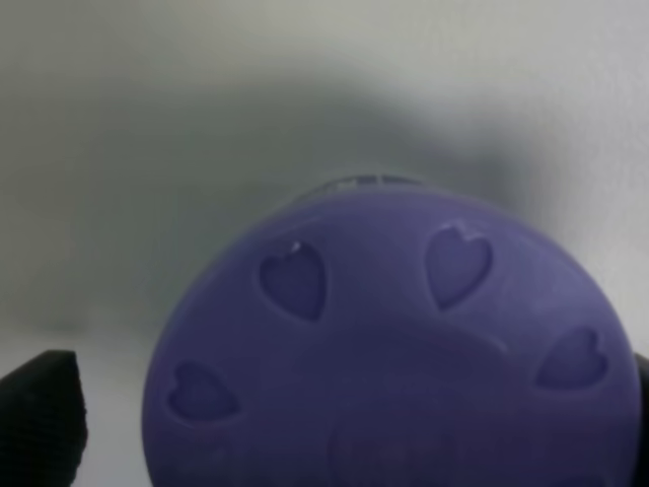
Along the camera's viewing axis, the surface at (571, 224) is 14.1 cm out.
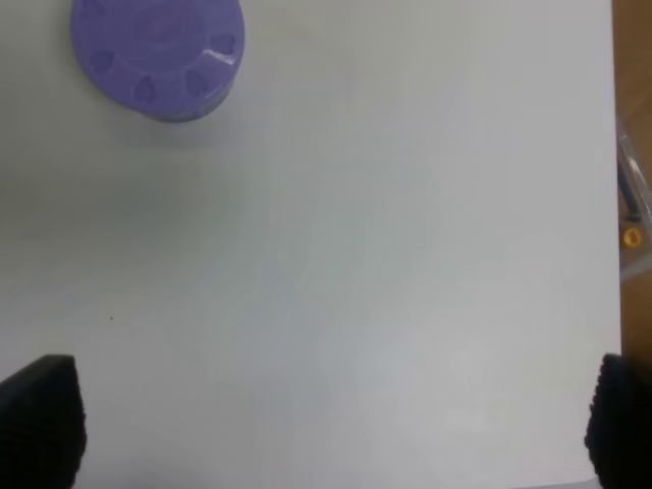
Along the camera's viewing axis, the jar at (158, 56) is 27.6 cm out.
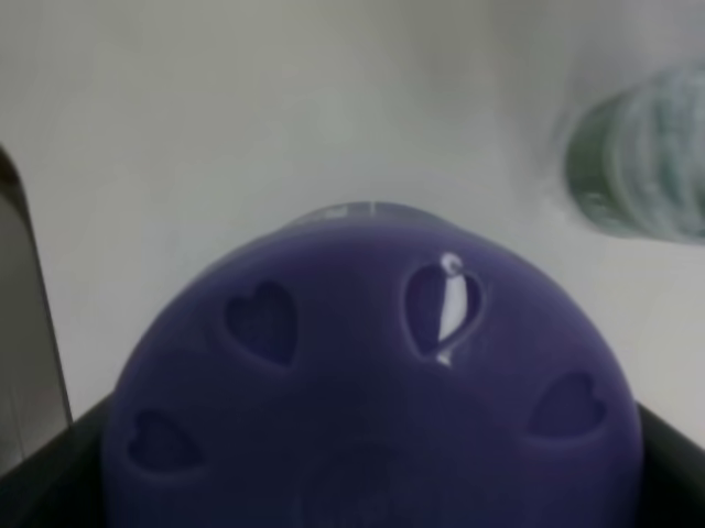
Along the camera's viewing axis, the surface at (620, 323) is 32.4 cm out.
